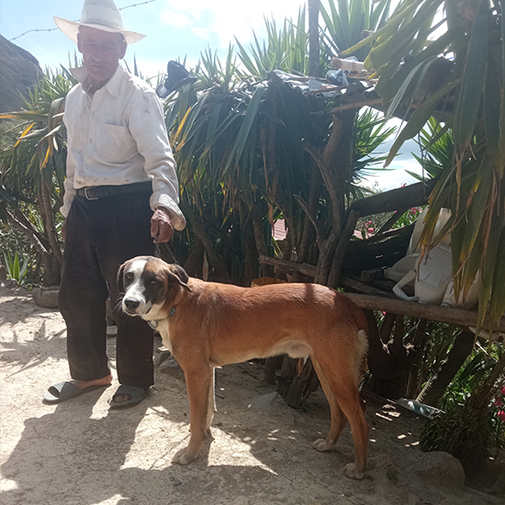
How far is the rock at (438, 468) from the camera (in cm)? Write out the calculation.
Endpoints: (412, 462), (465, 477)
Actual size ≈ 32.4 cm
Size in the image = √((465 − 412)² + (477 − 462)²) = 55 px
Focal length ≈ 450 px
Distance from the camera = focal length × actual size ÷ size in the image = 450 × 32.4 ÷ 55 = 265.1 cm
